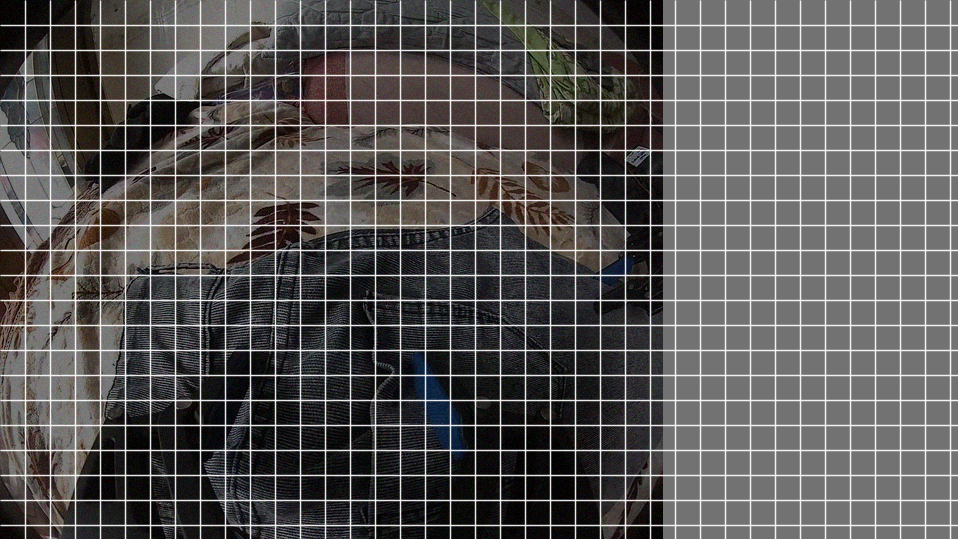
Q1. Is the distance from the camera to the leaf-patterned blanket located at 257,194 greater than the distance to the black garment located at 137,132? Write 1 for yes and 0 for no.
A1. 0

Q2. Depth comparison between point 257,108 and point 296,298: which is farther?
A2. point 257,108

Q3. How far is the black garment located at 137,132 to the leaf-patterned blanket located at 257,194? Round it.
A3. 45 centimeters

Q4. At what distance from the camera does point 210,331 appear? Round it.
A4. 11 centimeters

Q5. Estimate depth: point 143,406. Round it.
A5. 9 centimeters

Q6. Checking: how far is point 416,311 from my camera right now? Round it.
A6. 13 centimeters

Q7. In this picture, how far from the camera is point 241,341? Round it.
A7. 11 centimeters

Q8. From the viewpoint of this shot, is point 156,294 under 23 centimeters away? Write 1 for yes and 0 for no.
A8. 1

